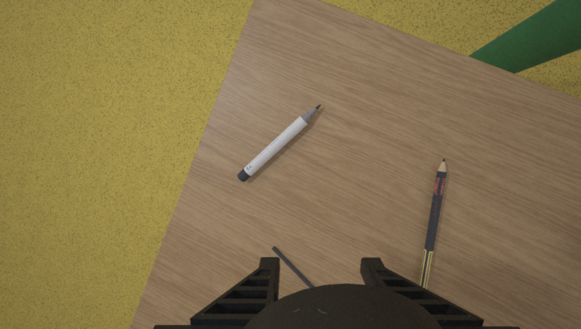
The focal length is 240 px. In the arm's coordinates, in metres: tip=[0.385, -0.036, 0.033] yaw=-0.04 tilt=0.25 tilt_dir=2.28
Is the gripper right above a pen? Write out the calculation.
Pen: pixel (276, 144)
Where the gripper would land: (326, 209)
Gap right in the picture ≈ -0.048 m
Gap up in the picture ≈ 0.063 m
Picture right, in the arm's axes = (cos(yaw), sin(yaw)) = (cos(-0.04), sin(-0.04)) = (0.999, -0.040)
Picture up, in the arm's axes = (-sin(yaw), cos(yaw)) = (0.040, 0.999)
Move = gap right × picture right + gap up × picture up = -0.048 × (0.999, -0.040) + 0.063 × (0.040, 0.999) = (-0.045, 0.065) m
New position = tip + move = (0.385, -0.036) + (-0.045, 0.065) = (0.340, 0.029) m
Length of the move = √((-0.045)² + 0.065²) = 0.079 m
Lined up (within 0.02 m)? 0.079 ≥ 0.02, so no
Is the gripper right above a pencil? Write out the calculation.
Pencil: pixel (432, 225)
Where the gripper would land: (326, 209)
Gap right in the picture ≈ 0.092 m
Gap up in the picture ≈ -0.006 m
Picture right, in the arm's axes = (cos(yaw), sin(yaw)) = (cos(-0.04), sin(-0.04)) = (0.999, -0.040)
Picture up, in the arm's axes = (-sin(yaw), cos(yaw)) = (0.040, 0.999)
Move = gap right × picture right + gap up × picture up = 0.092 × (0.999, -0.040) + (-0.006) × (0.040, 0.999) = (0.092, -0.010) m
New position = tip + move = (0.385, -0.036) + (0.092, -0.010) = (0.477, -0.046) m
Length of the move = √(0.092² + (-0.010)²) = 0.093 m
Lined up (within 0.02 m)? 0.093 ≥ 0.02, so no
